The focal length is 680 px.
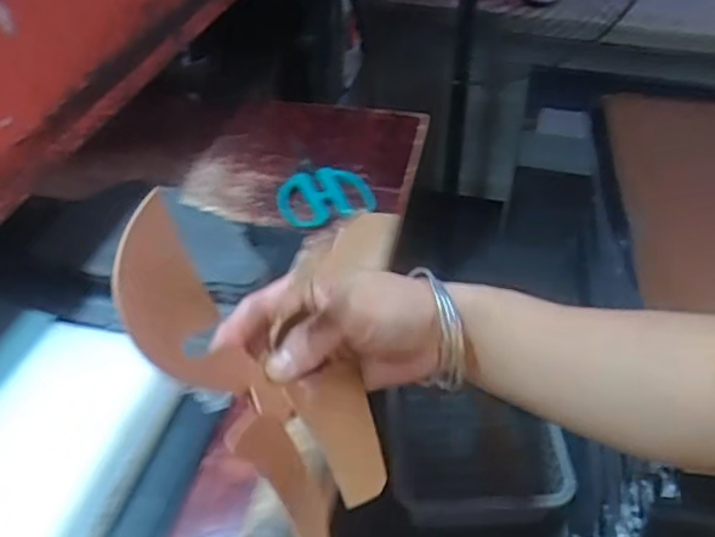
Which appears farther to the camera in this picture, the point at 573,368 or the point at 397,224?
the point at 397,224

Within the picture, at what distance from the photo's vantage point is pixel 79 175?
2.355 feet

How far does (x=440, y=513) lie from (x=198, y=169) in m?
0.883

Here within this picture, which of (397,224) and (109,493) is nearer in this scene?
(109,493)

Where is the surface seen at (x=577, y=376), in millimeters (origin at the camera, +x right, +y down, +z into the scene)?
(116, 57, 352)

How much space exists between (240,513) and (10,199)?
269 mm

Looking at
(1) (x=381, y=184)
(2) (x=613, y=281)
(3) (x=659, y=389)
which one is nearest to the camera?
(3) (x=659, y=389)

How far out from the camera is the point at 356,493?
364 mm

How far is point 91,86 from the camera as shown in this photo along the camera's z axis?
0.577 m

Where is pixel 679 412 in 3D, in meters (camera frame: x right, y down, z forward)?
(0.167, 0.075, 0.344)

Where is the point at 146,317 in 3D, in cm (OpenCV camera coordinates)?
(-8.2, 1.9, 26.7)

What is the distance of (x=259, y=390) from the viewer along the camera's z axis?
1.058 ft

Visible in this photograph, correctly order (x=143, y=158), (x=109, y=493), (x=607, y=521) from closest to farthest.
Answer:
(x=109, y=493)
(x=143, y=158)
(x=607, y=521)

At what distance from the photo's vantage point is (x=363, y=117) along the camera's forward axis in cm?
77.7

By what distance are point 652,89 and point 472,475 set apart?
1.054 m

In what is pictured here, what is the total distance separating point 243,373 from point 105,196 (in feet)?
1.272

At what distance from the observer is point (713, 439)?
1.129 ft

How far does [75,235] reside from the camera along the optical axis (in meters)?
0.583

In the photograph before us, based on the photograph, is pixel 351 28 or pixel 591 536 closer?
pixel 351 28

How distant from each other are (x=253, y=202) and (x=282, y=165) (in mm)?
79

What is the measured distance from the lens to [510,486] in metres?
1.284

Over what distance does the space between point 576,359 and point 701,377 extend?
6.2 cm

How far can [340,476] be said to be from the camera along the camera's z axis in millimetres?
363
